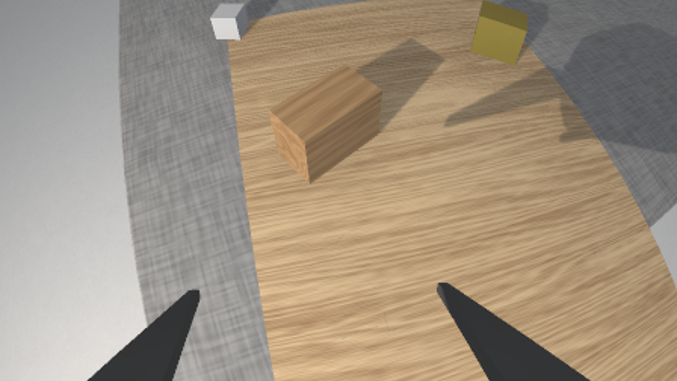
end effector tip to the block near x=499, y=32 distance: 0.286 meters.
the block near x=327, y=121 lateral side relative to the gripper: Right.
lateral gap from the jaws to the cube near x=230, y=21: 0.065 meters to the left.
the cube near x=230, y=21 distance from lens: 0.334 meters.
